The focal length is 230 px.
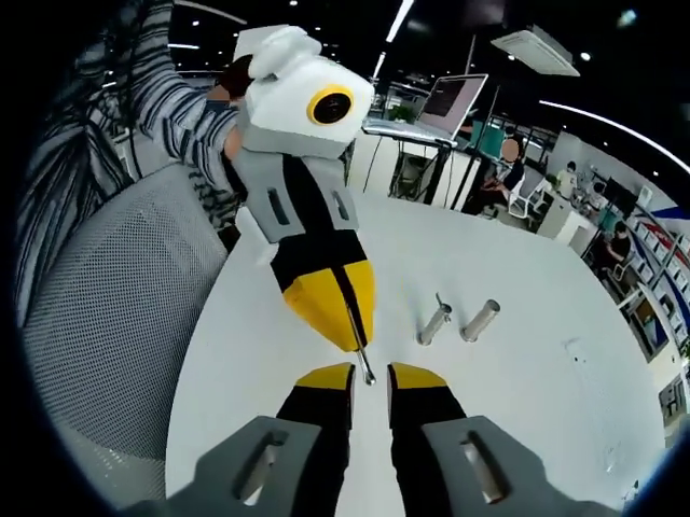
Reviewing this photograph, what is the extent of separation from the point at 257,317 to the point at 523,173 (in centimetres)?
258.4

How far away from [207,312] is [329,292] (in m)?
0.20

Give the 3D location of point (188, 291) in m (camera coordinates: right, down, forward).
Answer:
(-0.218, 0.034, 0.229)

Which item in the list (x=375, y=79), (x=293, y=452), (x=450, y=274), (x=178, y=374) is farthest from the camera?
(x=375, y=79)

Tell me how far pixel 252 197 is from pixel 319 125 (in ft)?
0.19

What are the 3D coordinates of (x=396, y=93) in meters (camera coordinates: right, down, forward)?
(0.724, -3.395, 3.543)

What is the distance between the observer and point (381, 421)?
175 mm

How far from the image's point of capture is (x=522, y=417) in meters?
0.17

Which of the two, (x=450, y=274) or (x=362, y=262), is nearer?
(x=362, y=262)

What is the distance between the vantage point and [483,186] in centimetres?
204.2

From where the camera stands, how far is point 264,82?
0.09m

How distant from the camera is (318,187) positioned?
14.2 cm

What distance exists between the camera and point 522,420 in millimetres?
172

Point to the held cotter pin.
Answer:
(360, 351)

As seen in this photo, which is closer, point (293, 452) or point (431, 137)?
point (293, 452)

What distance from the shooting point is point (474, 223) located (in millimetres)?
559

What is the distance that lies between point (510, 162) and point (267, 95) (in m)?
2.38

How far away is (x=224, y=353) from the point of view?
194 millimetres
